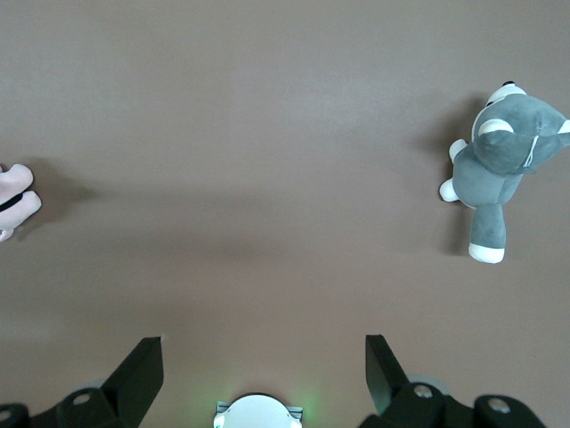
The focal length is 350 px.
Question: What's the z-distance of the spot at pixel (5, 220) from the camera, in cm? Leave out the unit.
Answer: 59.5

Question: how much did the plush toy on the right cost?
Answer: Can't tell the plush toy's price from a photo.

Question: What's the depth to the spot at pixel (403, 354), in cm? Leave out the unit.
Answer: 71.0

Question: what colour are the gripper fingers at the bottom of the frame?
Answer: The gripper fingers are black.

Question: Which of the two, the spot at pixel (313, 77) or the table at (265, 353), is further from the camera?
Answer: table at (265, 353)

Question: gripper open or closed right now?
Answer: Open, jaws wide apart

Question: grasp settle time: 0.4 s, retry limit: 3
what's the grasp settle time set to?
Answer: The grasp settle time is 0.4 s.

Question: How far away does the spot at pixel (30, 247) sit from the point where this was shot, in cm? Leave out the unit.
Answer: 66.9

